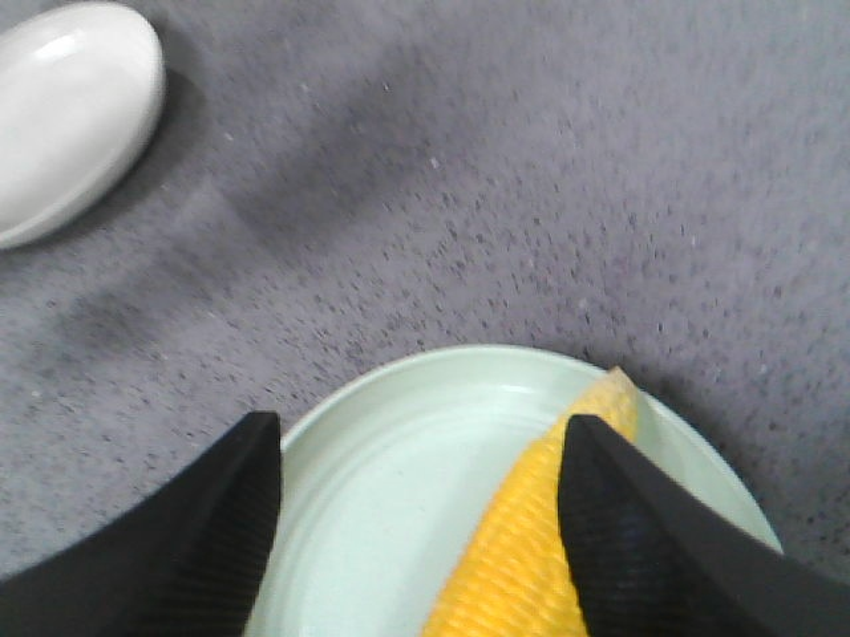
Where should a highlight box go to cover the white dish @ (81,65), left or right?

Left.

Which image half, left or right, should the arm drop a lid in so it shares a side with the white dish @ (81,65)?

Left.

